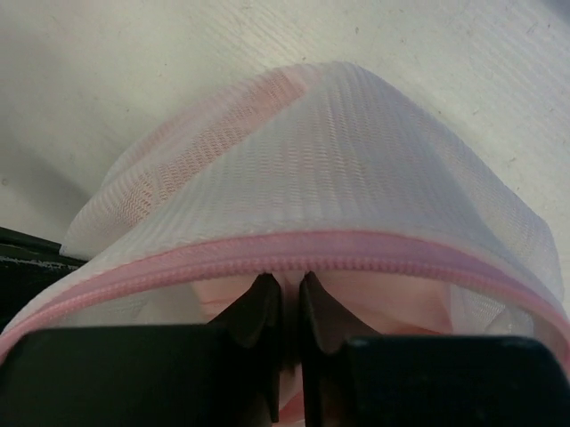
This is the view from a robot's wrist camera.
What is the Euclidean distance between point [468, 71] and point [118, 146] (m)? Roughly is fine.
0.18 m
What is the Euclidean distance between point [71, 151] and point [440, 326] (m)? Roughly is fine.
0.21 m
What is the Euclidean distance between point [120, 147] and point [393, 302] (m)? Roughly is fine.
0.16 m
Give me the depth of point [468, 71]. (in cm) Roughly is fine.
16 cm
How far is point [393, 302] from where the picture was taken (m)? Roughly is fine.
0.15 m
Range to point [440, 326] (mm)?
159 mm
